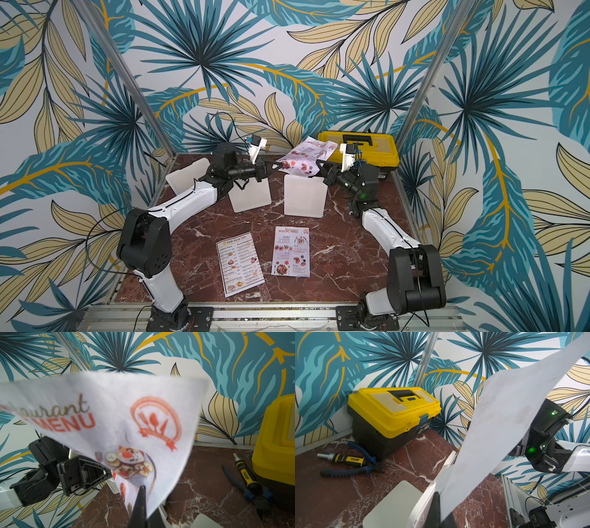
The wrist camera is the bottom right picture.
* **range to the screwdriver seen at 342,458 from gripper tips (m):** 0.36
